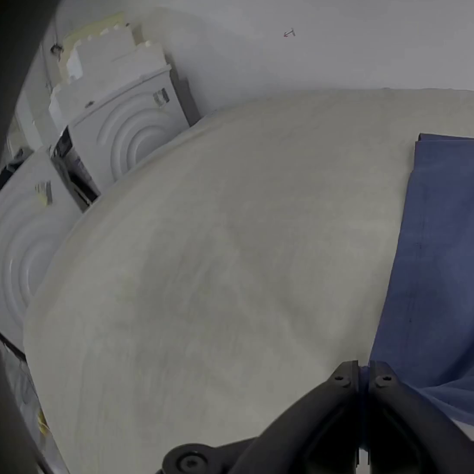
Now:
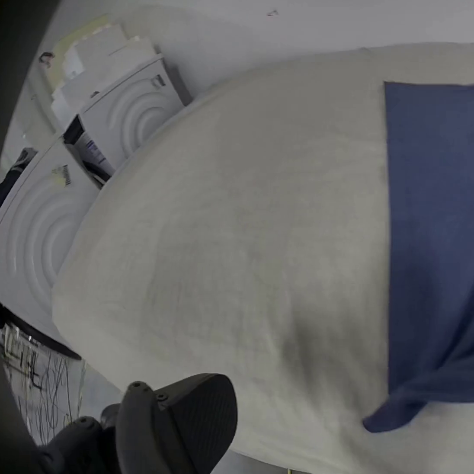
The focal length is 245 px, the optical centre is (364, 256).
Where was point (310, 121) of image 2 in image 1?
[259, 243]
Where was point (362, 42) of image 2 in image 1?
[391, 81]
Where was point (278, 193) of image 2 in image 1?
[179, 409]
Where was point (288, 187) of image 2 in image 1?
[190, 408]
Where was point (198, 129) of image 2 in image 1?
[165, 181]
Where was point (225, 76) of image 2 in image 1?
[236, 99]
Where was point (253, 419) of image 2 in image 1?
out of view
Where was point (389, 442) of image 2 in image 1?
out of view
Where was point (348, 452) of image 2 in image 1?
out of view
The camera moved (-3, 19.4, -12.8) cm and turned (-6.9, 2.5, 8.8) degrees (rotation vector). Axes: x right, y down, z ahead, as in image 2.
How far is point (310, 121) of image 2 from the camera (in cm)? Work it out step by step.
In image 1: (259, 243)
Lens distortion: too large to triangulate
Estimated depth ≈ 35.1 cm
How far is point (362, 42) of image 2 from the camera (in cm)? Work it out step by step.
In image 1: (391, 81)
Lens distortion: too large to triangulate
Estimated depth ≈ 79.2 cm
